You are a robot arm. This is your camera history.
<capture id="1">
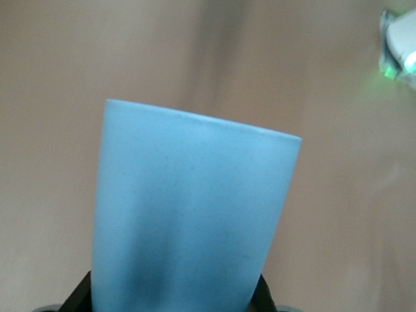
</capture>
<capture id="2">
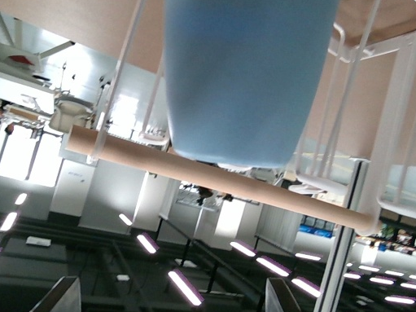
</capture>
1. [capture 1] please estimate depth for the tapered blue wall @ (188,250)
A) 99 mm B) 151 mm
A) 99 mm
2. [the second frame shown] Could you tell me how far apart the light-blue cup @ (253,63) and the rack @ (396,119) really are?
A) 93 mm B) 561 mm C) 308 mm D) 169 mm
D) 169 mm
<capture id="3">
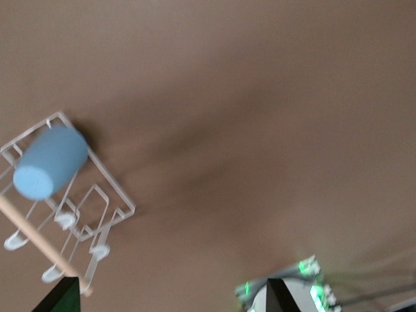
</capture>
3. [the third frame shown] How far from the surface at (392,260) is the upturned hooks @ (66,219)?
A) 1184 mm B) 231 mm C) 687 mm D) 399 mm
C) 687 mm
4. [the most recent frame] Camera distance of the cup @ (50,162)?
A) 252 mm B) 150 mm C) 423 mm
C) 423 mm
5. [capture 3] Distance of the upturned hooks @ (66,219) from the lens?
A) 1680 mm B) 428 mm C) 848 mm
B) 428 mm
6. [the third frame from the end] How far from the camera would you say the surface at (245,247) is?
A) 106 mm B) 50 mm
A) 106 mm
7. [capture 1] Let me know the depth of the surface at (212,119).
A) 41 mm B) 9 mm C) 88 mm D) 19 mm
C) 88 mm
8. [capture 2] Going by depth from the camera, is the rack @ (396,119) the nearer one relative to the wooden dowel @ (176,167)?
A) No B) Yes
A) No
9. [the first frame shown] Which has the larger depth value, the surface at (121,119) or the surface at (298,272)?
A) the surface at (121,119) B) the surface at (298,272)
B) the surface at (298,272)
